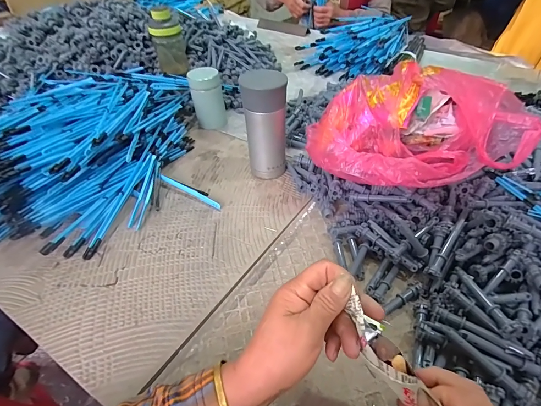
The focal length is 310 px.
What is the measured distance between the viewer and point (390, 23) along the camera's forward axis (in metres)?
0.92

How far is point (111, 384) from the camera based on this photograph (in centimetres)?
33.1

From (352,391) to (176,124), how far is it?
21.75 inches

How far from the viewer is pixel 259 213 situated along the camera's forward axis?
512 mm

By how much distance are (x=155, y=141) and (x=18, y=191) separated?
212 mm

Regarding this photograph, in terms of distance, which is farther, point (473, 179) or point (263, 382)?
point (473, 179)

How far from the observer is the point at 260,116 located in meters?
0.51

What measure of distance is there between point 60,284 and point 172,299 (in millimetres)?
154

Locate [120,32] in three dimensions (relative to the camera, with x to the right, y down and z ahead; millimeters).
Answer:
(-357, -409, 811)

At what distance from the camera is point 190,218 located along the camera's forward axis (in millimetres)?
513

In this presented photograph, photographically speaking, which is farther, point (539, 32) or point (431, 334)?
point (539, 32)

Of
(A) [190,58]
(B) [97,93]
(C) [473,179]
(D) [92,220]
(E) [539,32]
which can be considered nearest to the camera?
(C) [473,179]

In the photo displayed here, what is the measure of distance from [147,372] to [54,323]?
5.56 inches

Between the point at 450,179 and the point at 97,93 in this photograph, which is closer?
the point at 450,179

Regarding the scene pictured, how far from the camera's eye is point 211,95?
68.1 cm

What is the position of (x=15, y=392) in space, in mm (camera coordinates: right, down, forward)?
(-696, 523, 882)

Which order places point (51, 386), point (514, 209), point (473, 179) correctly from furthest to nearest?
point (51, 386) > point (473, 179) > point (514, 209)

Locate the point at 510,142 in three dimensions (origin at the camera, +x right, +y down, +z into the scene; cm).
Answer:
(30.8, -7.7, 37.5)

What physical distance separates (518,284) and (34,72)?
1.04m

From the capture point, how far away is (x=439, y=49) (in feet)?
3.51

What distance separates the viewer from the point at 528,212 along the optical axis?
39.9 cm

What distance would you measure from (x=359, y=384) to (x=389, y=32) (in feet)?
3.03

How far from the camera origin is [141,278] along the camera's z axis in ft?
1.41
